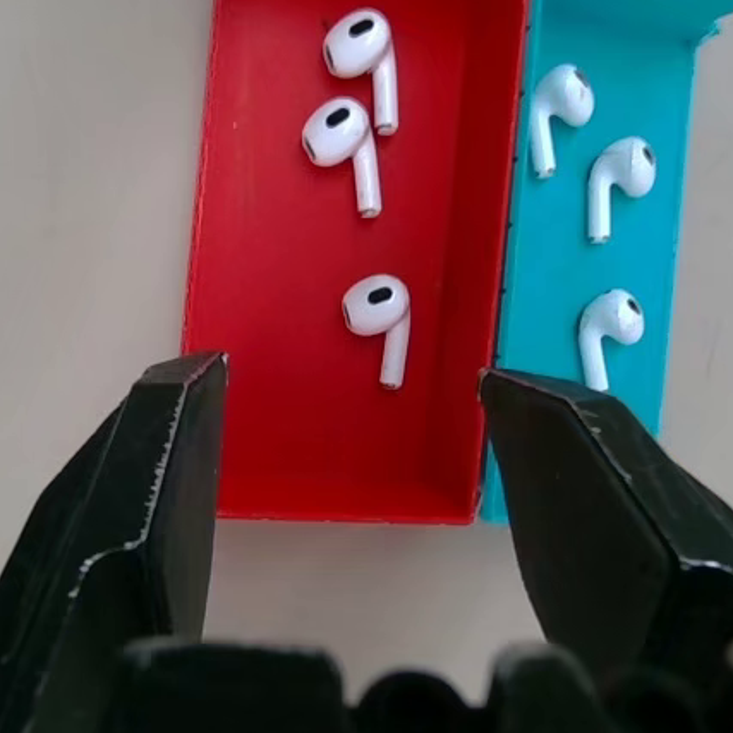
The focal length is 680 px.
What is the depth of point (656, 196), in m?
0.209
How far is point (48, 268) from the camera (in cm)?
17.5
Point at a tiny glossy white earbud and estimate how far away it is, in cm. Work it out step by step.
Location: (611, 316)
Endpoints: (583, 368), (631, 295)
Size in the image = sqrt((631 - 583)^2 + (368 - 295)^2) = 87 px
Actual size ≈ 2.6 cm
Distance = focal length * actual size / size in the image = 680 * 2.6 / 87 = 20.3 cm
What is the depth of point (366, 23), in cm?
17.8
